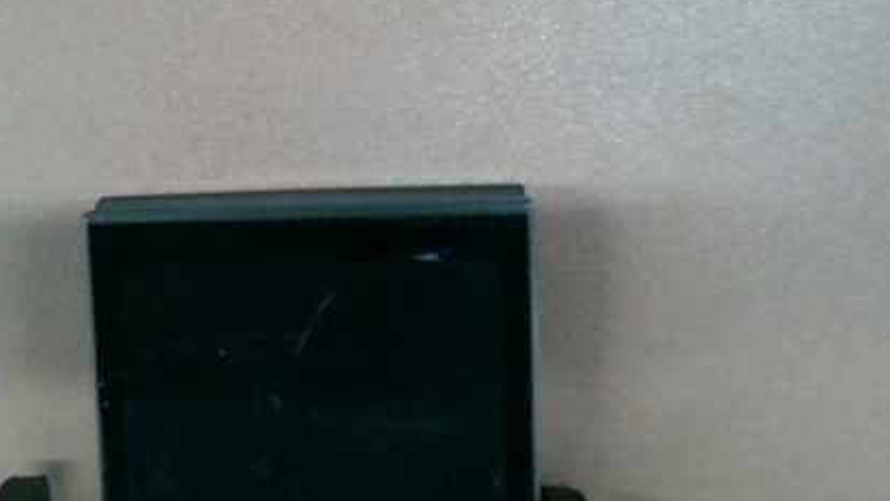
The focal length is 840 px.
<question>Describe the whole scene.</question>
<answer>A dark, flat rectangular object with a glossy black face and a grey edge lies on a plain beige surface. Its face has a few light scratches and specks, and its lower part is cut off by the bottom of the photo. Small black parts, likely the gripper's fingertips, show at the bottom edge on either side of it.</answer>
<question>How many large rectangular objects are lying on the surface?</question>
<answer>There is one large rectangular object.</answer>
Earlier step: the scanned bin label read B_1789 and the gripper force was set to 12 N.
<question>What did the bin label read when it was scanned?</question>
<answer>The bin label read B_1789.</answer>
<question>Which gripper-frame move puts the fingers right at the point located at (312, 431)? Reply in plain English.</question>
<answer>Move the gripper 0.3cm to the right, 2.6cm up and 2.9cm back.</answer>
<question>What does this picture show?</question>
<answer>It shows a close view of a scratched, glossy black rectangular object with a grey rim on a plain light surface.</answer>
